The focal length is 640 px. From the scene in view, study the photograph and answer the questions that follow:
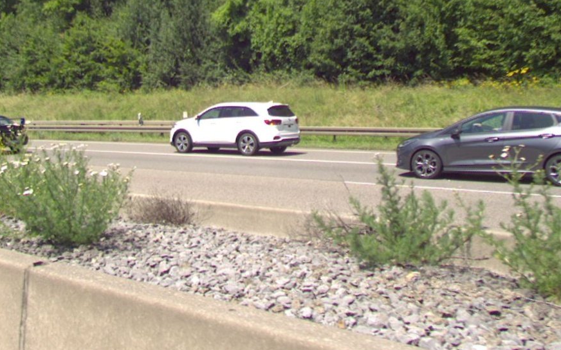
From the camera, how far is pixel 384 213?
940 cm

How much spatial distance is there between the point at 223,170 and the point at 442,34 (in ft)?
51.0

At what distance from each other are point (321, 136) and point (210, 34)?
64.4ft

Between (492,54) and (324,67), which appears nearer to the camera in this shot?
(492,54)

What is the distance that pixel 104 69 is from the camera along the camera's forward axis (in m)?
40.4

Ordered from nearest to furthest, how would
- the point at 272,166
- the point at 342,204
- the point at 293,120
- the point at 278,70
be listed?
the point at 342,204
the point at 272,166
the point at 293,120
the point at 278,70

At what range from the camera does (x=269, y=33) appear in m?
33.6

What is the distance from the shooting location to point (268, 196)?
36.4 ft

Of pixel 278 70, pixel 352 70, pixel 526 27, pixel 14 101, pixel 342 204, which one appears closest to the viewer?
pixel 342 204

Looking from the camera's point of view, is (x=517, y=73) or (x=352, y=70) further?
(x=352, y=70)

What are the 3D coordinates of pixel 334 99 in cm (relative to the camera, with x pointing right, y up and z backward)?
(239, 334, -2959)

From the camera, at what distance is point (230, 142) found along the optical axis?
2072 centimetres

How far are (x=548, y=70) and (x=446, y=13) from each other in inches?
181

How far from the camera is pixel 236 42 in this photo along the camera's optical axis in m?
35.1

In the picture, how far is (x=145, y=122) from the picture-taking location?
32600 mm

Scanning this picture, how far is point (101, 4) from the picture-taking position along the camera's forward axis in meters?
45.7

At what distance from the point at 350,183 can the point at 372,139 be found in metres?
10.9

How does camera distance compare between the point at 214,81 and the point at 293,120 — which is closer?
the point at 293,120

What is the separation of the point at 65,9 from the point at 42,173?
43262mm

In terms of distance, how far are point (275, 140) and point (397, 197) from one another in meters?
9.10

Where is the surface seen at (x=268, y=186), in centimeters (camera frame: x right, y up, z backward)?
(-26, -21, -1273)

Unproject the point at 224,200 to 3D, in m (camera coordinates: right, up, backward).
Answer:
(-0.94, -0.41, -10.70)

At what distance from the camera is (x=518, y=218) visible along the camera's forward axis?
8.97 metres
